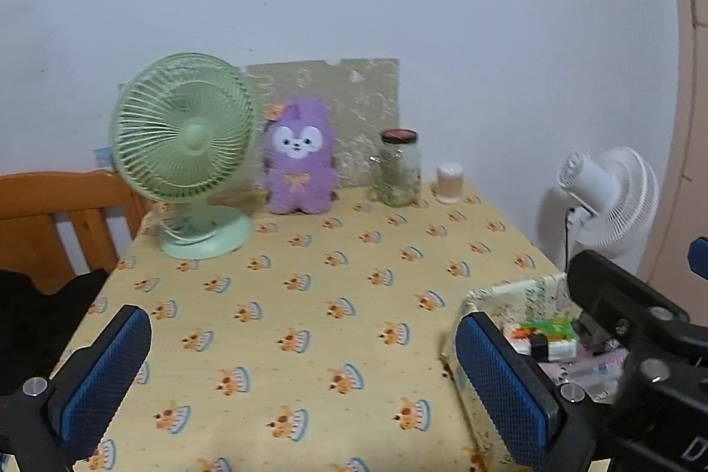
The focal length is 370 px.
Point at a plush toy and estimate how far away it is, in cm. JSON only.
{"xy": [298, 159], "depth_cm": 67.5}
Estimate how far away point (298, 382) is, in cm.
34.8
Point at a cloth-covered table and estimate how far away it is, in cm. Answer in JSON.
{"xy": [297, 323], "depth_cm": 43.3}
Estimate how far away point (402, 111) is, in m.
0.75
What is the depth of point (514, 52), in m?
0.70
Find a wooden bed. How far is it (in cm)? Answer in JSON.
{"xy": [22, 222], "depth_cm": 76.7}
